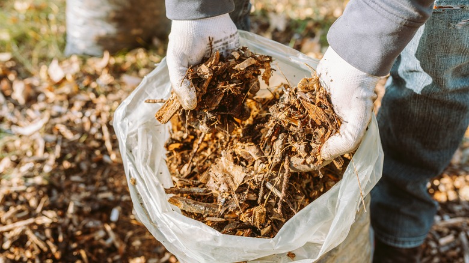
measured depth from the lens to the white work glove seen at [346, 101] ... 87.5 cm
